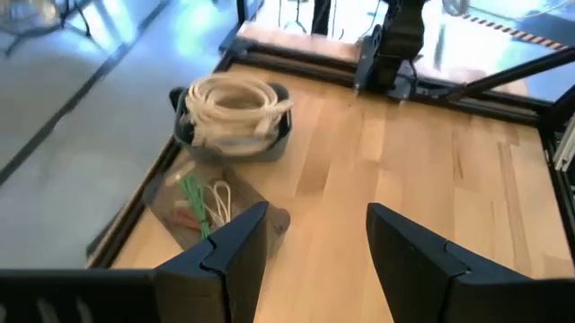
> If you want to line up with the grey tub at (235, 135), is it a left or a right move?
left
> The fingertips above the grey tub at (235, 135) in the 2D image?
no
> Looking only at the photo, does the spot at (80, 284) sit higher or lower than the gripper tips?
lower
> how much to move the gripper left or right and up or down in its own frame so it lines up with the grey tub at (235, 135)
left 9.6cm, then down 5.6cm
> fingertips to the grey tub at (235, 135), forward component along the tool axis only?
about 34.3cm
